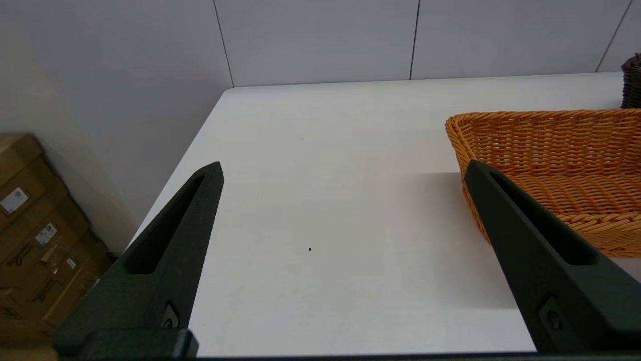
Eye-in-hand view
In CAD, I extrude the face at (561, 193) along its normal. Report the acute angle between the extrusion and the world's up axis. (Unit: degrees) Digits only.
2
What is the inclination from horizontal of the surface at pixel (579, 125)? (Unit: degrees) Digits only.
76
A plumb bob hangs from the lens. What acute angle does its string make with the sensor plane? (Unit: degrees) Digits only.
39
